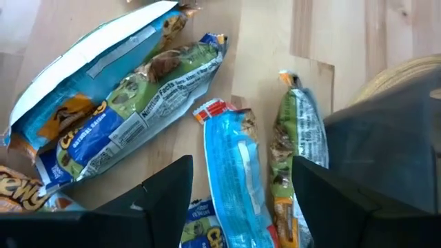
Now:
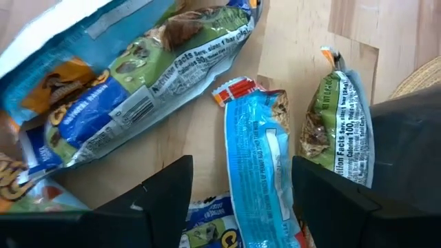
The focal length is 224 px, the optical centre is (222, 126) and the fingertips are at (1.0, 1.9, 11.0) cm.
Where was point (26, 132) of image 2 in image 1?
[39, 155]
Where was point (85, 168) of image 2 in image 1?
[89, 182]
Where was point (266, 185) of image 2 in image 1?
[239, 186]
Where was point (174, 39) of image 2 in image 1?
[158, 73]
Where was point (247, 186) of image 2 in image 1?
[223, 188]
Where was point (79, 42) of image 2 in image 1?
[82, 81]
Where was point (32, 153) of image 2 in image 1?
[46, 172]
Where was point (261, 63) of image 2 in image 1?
[234, 85]
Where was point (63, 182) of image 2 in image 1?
[71, 194]
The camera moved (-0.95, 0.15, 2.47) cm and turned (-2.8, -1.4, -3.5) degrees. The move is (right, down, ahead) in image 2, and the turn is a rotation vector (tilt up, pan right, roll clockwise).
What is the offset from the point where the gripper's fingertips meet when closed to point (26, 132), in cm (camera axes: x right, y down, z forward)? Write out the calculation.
Match in image 1: (39, 155)
Lens distortion: small
Corrected for the turn = (39, 155) rotated by (2.8, 1.4, 3.5) degrees = (48, 133)
Disparity in x = 48 - 26 = 22 px
Pixels from centre = 48 - 222 = -174 px
Depth = (focal length * move right - pixels from centre * move ahead) / disparity = (224 * (-0.95) - (-174) * 2.47) / 22 = (-212.8 - (-429.78)) / 22 = 216.98 / 22 = 9.9 cm
Right of the camera ≈ -8.8 cm
Down from the camera ≈ 0.3 cm
From the fingertips = (right, down, depth) - fingertips = (-8.8, 0.3, 9.9) - (1.0, 1.9, 11.0) = (-9.8, -1.6, -1.1) cm
Between the fingers? no
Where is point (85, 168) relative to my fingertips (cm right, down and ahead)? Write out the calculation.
Match in image 1: (89, 182)
Lens distortion: small
Corrected for the turn = (89, 182) rotated by (2.8, 1.4, 3.5) degrees = (95, 162)
Disparity in x = 95 - 85 = 10 px
Pixels from centre = 95 - 222 = -127 px
Depth = (focal length * move right - pixels from centre * move ahead) / disparity = (224 * (-0.95) - (-127) * 2.47) / 10 = (-212.8 - (-313.69)) / 10 = 100.89 / 10 = 10.1 cm
Right of the camera = (x - centre x) * depth / focal length = (85 - 222) * 10.1 / 224 = -6.2 cm
Down from the camera = (y - centre y) * depth / focal length = (168 - 126) * 10.1 / 224 = 1.9 cm
From the fingertips = (right, down, depth) - fingertips = (-6.2, 1.9, 10.1) - (1.0, 1.9, 11.0) = (-7.2, 0.0, -0.9) cm
Between the fingers? no
